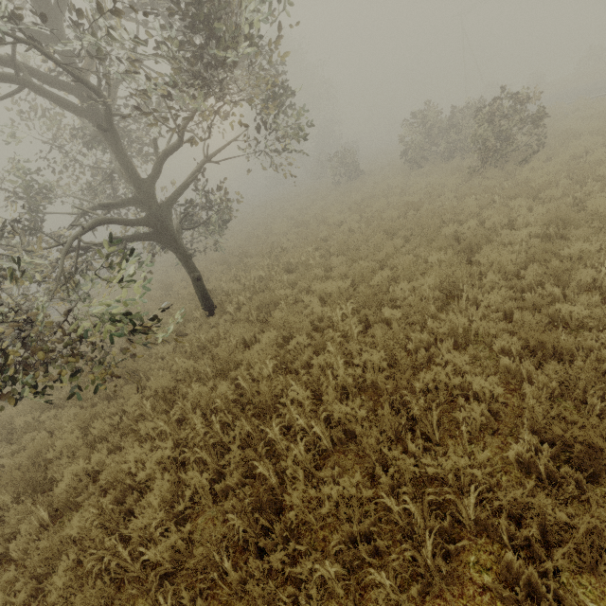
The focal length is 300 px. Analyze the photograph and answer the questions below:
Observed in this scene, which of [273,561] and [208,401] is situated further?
[208,401]

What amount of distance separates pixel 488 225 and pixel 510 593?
7.87 meters

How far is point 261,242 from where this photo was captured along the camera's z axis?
55.0ft

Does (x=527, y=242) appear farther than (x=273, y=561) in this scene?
Yes

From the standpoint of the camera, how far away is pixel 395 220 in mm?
11711

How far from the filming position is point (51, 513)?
16.9ft

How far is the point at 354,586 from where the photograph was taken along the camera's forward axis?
281 centimetres

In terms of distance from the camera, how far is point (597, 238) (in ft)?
19.5

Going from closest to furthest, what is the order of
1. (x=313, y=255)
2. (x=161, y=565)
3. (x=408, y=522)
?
1. (x=408, y=522)
2. (x=161, y=565)
3. (x=313, y=255)

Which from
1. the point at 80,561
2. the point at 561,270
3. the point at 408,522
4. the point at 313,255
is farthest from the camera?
the point at 313,255

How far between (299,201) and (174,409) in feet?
75.3

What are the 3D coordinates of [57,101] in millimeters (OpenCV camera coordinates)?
(-5930, -4856, 7312)

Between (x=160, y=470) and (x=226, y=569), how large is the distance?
1840mm

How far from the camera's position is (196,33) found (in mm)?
6055

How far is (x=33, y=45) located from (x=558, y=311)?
9.50 meters

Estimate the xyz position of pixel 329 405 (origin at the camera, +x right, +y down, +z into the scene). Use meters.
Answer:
(0.41, 1.54, 4.55)

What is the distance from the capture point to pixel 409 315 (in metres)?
6.11

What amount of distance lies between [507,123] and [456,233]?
6.48 m

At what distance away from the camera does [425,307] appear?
597 cm

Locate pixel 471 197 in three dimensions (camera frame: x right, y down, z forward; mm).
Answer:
(5755, -3615, 10375)

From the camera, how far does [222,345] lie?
7273mm

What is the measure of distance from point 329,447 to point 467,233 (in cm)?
682

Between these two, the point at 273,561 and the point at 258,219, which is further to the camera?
the point at 258,219
